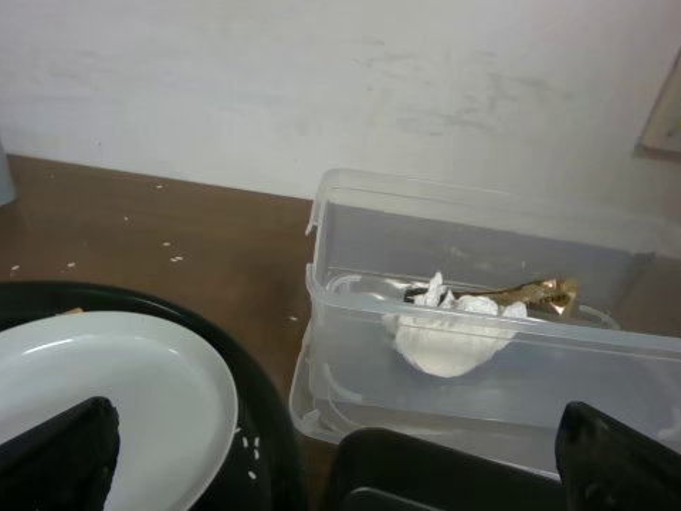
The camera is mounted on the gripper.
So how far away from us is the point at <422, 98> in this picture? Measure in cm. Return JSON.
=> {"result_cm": 55.9}
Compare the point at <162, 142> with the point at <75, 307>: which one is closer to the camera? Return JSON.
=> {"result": "point at <75, 307>"}
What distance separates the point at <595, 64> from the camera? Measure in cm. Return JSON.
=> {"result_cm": 52.1}
